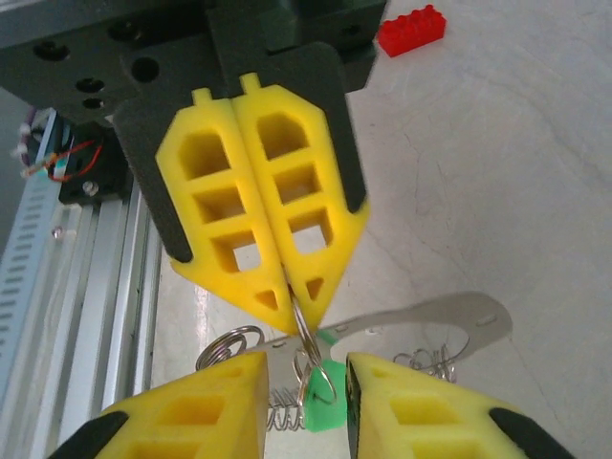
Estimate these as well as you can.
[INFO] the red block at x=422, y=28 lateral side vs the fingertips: right
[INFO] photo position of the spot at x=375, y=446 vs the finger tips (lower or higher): lower
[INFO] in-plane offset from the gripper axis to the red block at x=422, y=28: right by 4.8 inches; up by 3.6 inches
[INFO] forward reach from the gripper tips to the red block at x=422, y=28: 14.6 inches
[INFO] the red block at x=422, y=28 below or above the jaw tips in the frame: above
